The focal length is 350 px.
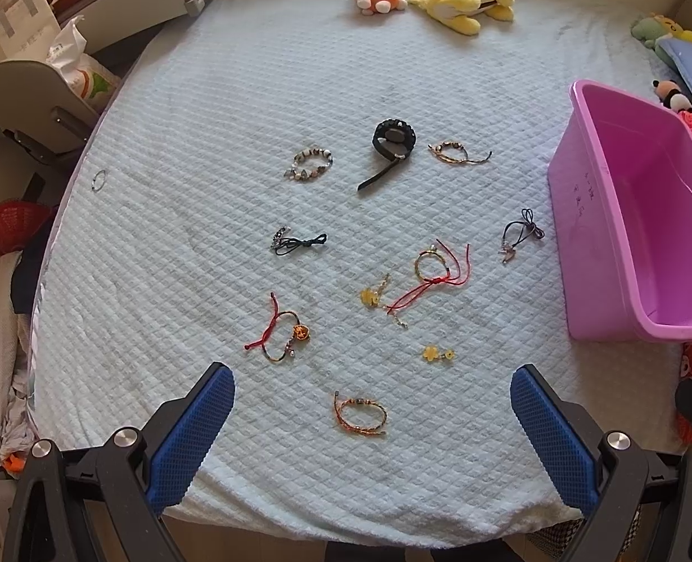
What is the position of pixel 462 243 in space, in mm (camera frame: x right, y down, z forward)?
(164, -53, 467)

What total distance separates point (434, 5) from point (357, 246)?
61.8cm

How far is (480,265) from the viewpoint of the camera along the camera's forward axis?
455 millimetres

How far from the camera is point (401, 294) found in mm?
455

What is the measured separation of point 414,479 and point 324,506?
4.71 inches

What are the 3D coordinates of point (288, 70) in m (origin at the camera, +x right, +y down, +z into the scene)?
(-0.126, -0.433, 0.612)

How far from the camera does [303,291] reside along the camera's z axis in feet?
1.538

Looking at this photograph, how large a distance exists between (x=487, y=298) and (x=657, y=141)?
41.5 centimetres

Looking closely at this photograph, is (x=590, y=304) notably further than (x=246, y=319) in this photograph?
No

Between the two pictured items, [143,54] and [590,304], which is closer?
[590,304]

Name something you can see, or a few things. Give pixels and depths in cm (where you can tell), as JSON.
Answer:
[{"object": "beaded bracelet", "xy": [308, 163]}, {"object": "red cord bracelet", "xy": [280, 332]}, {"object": "black watch", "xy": [392, 144], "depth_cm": 52.7}, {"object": "woven orange bracelet", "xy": [360, 414]}, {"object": "pale blue quilted bed cover", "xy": [237, 79], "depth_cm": 62.3}]

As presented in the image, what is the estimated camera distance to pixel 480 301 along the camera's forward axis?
439 mm

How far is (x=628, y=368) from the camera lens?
378mm

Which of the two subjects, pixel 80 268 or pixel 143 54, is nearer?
pixel 80 268

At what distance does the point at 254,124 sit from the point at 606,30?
106.2 cm

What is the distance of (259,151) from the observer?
0.555 metres

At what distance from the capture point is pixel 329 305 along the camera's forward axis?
460mm

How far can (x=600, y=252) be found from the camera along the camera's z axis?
31.2 centimetres
